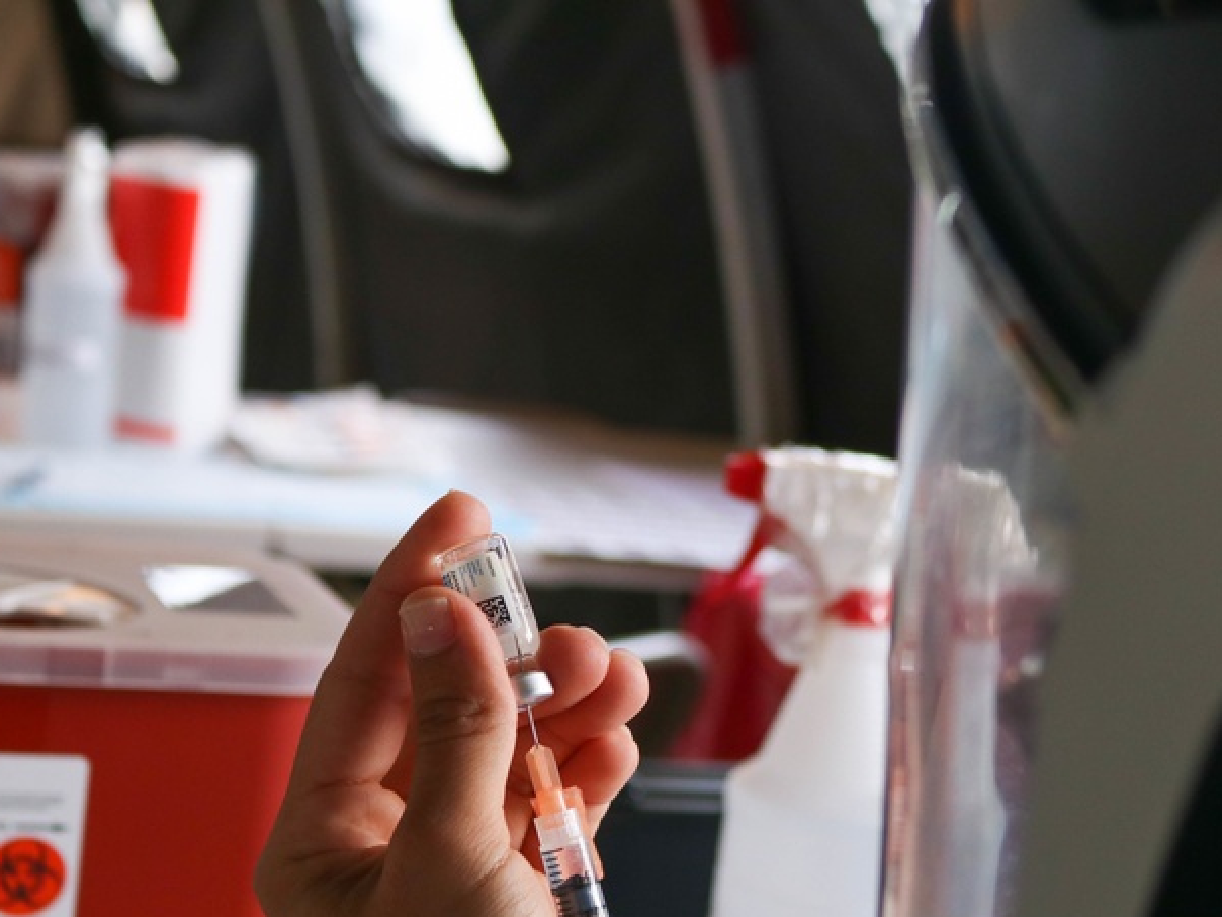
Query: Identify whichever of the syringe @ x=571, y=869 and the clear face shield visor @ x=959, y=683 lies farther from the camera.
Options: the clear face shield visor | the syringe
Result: the syringe
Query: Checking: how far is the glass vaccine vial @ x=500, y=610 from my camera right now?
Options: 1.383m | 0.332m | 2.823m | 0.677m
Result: 0.677m
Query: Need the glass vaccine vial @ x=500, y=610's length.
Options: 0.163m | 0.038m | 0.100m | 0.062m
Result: 0.038m
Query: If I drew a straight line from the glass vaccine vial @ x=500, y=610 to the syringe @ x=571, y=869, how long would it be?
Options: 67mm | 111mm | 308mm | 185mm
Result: 67mm
